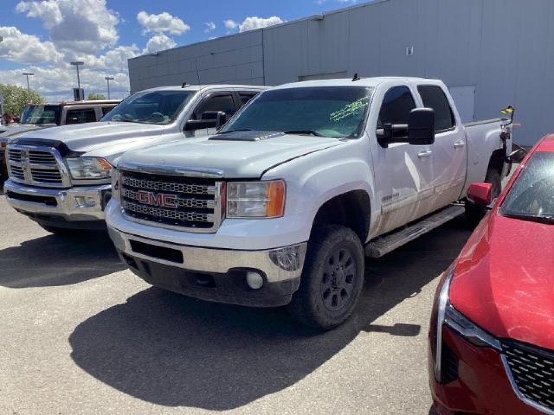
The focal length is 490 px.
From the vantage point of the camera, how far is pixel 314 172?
3.51 meters

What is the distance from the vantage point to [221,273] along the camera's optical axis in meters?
3.32

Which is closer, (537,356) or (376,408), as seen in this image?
(537,356)

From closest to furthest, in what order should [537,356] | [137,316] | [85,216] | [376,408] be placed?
[537,356] → [376,408] → [137,316] → [85,216]

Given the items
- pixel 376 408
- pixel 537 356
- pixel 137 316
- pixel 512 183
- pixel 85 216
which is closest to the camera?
pixel 537 356

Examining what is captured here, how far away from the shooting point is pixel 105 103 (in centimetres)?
1054

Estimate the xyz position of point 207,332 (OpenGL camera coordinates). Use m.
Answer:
(-0.55, -0.99, -3.91)

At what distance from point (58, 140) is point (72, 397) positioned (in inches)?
136

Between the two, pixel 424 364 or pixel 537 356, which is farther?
pixel 424 364

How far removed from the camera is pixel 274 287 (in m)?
3.30

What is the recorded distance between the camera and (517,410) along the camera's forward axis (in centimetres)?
198

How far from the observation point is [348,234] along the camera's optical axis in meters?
3.83

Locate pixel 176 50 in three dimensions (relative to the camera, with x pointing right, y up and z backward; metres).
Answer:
(-7.06, 11.01, -34.72)

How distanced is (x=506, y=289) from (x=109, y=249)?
16.5 ft

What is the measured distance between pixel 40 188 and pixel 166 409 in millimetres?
3761

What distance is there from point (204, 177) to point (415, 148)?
7.65 ft

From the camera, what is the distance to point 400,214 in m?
4.64

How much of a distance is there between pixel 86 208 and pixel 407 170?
3.42 meters

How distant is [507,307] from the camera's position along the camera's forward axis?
2182mm

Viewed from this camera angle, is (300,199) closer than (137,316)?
Yes

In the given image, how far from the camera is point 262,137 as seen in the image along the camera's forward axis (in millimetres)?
4211

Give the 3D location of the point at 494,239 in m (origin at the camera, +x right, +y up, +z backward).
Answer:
(1.23, -0.18, -2.80)

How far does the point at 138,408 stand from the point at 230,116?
5.14 meters
